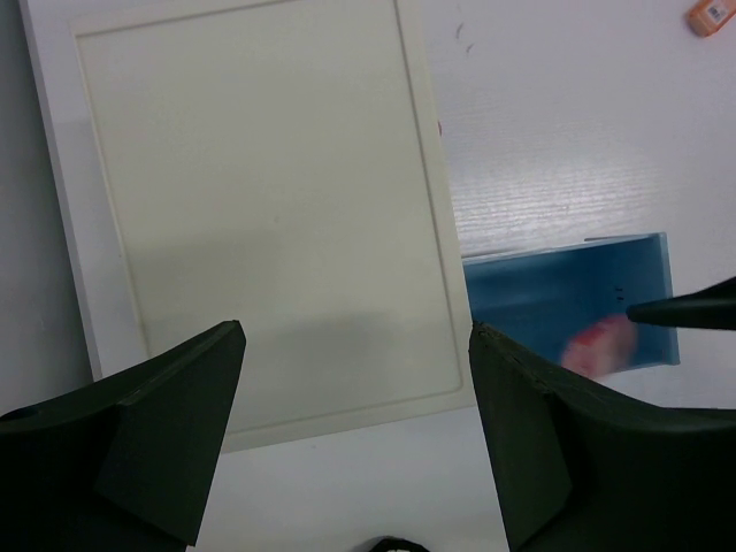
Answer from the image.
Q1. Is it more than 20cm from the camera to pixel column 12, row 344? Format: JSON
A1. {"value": true}

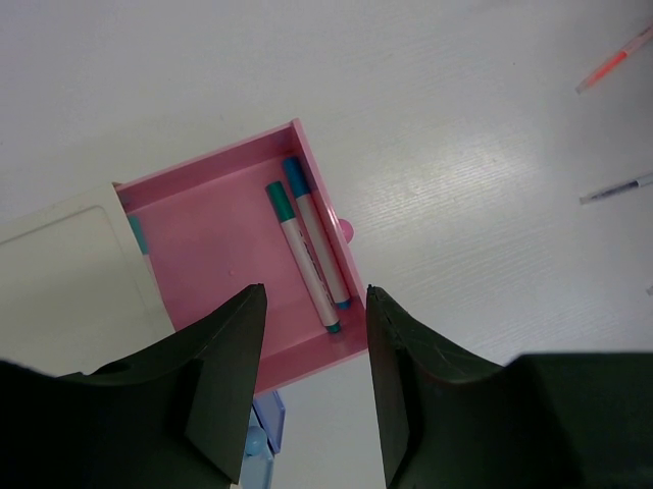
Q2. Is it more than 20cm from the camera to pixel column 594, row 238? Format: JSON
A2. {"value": true}

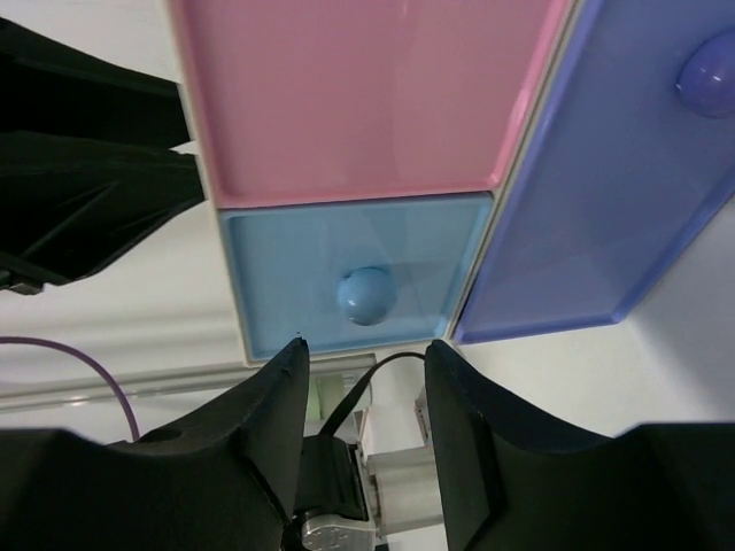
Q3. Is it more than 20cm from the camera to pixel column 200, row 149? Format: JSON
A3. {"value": false}

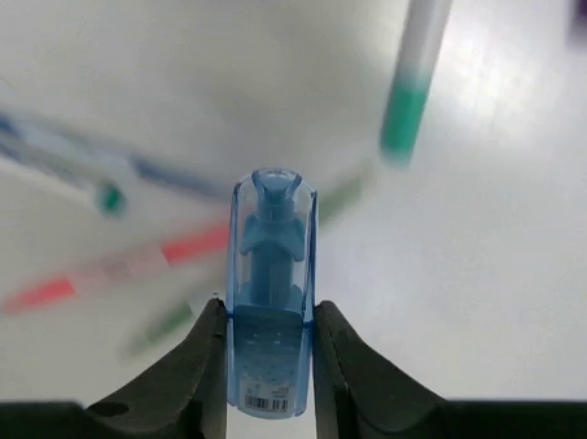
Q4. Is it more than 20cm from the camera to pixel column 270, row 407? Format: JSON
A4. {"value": false}

